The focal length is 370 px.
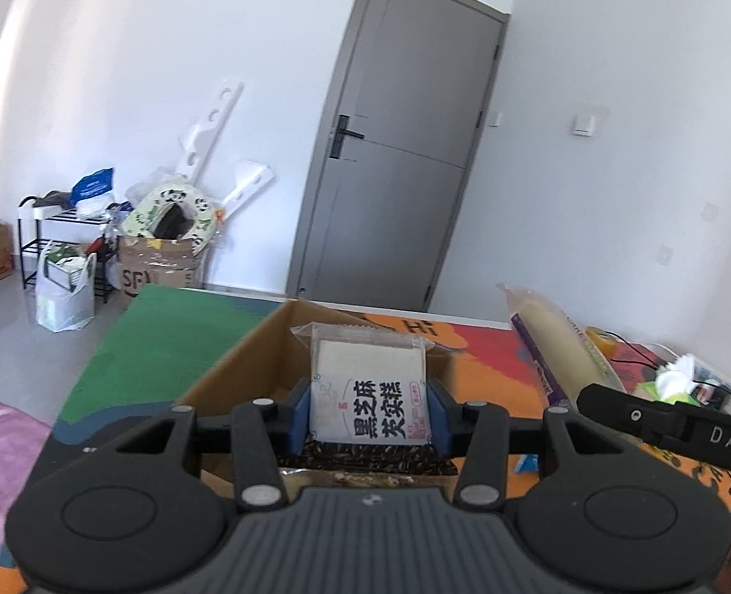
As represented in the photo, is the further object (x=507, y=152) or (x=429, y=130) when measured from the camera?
(x=429, y=130)

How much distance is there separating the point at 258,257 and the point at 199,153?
2.078 feet

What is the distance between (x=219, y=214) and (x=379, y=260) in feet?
3.04

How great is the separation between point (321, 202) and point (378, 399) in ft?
6.03

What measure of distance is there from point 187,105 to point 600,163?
1.81 meters

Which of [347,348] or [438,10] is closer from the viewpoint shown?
[347,348]

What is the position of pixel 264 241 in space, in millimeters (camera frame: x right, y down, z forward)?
(-527, -287, 1881)

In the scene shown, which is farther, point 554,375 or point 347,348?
point 554,375

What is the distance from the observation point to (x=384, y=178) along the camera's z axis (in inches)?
74.57

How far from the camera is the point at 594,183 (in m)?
1.10

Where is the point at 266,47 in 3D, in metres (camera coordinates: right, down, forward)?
(-0.486, -1.209, 1.467)

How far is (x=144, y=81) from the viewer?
1.37 meters

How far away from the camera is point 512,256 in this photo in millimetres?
1531

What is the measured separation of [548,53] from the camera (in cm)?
130.6

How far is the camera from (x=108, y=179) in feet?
4.95

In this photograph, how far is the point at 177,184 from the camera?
1376 mm

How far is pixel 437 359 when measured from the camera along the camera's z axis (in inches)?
12.17
